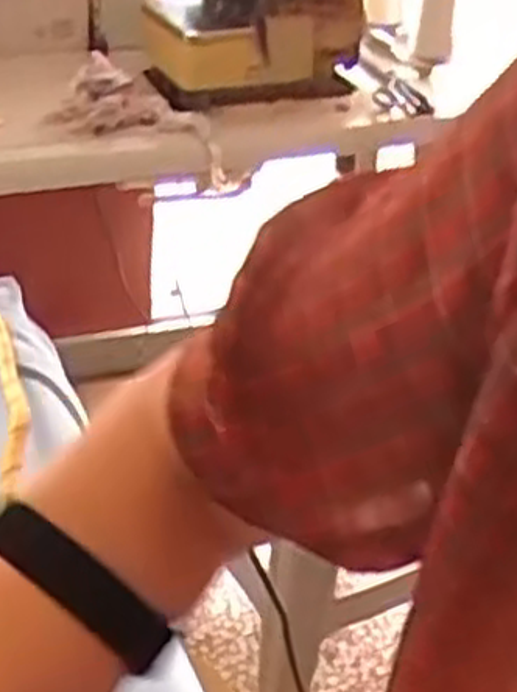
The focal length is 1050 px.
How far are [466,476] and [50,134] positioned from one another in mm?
1331

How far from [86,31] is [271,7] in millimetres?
478

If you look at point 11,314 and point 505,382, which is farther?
point 11,314

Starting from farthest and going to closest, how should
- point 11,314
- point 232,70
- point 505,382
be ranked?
point 232,70
point 11,314
point 505,382

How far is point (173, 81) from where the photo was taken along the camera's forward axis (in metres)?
1.680

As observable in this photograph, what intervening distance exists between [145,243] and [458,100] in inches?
28.90

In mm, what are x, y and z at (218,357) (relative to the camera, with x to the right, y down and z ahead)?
(-13, 4, 350)

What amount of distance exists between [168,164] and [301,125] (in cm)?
24.0

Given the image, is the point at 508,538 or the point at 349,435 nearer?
the point at 508,538

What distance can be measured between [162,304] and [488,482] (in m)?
2.008

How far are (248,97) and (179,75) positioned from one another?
0.378ft

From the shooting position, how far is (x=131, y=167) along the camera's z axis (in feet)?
5.101

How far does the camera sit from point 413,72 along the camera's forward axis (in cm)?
188.2

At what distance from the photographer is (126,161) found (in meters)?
1.542

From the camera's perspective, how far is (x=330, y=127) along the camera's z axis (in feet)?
5.665

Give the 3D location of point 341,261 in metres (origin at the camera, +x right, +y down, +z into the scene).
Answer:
(0.026, -0.027, 0.331)

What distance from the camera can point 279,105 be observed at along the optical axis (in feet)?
5.551

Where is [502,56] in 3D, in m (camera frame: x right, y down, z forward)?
(0.454, -0.538, 1.988)

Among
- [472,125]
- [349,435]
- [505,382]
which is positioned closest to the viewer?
[505,382]

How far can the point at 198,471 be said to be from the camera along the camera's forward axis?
37.6 cm

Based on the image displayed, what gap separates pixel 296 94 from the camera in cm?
171.1

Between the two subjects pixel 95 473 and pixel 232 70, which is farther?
pixel 232 70

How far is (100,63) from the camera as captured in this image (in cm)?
165.6
